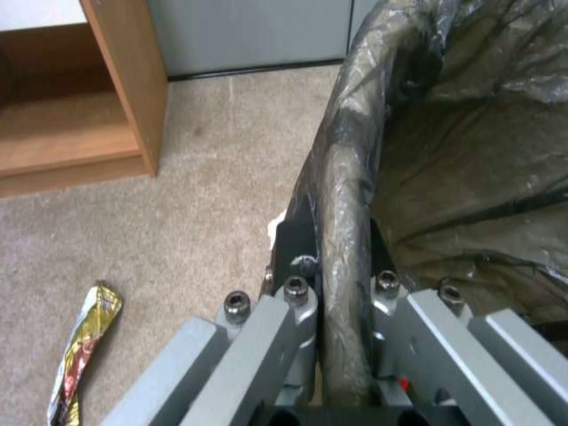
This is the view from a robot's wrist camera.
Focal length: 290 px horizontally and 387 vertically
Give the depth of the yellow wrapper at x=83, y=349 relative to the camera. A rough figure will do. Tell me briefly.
Its depth is about 17 inches.
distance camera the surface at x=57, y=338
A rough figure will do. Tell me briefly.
It's about 19 inches away.
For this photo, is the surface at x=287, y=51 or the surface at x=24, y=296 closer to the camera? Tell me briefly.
The surface at x=24, y=296 is in front.
